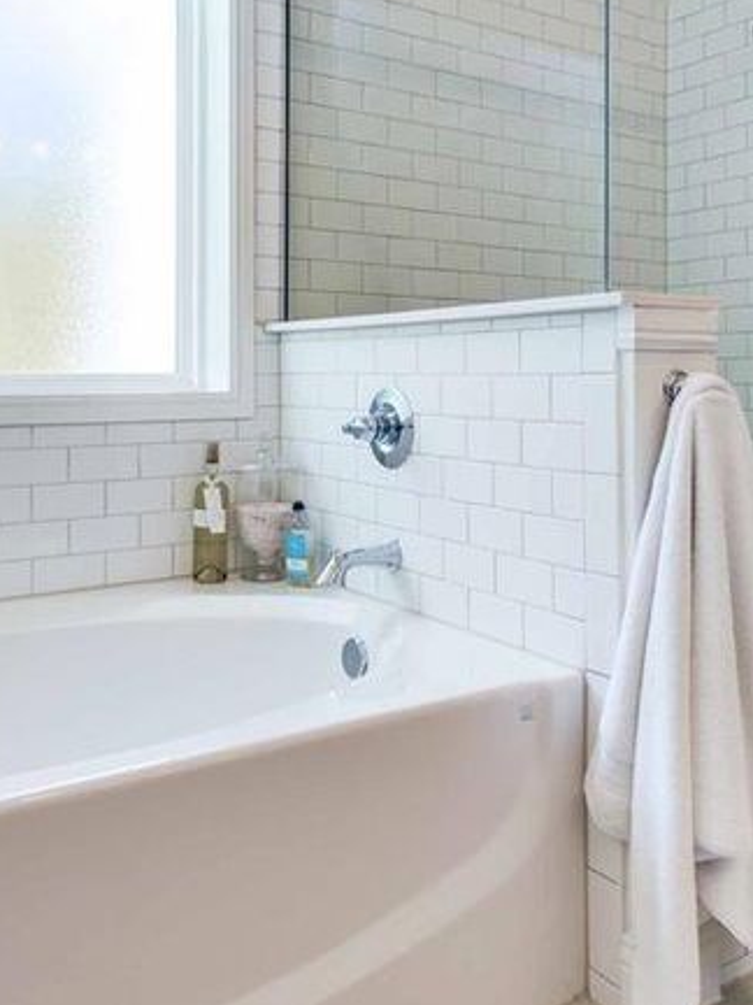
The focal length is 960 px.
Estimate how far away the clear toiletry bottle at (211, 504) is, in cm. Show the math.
Edges: (211, 441), (211, 584)
Physical span: about 32.6 cm
Apparent span = 584 - 441 = 143 px
Distance = focal length * physical span / apparent span = 960 * 32.6 / 143 = 218.9 cm
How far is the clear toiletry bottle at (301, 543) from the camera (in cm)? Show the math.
Edges: (299, 500), (299, 587)
Physical span: about 19.5 cm
Apparent span = 587 - 500 = 87 px
Distance = focal length * physical span / apparent span = 960 * 19.5 / 87 = 215.2 cm
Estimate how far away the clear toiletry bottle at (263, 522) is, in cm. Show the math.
Edges: (268, 449), (247, 578)
Physical span: about 30.0 cm
Apparent span = sqrt((268 - 247)^2 + (578 - 449)^2) = 131 px
Distance = focal length * physical span / apparent span = 960 * 30.0 / 131 = 219.8 cm
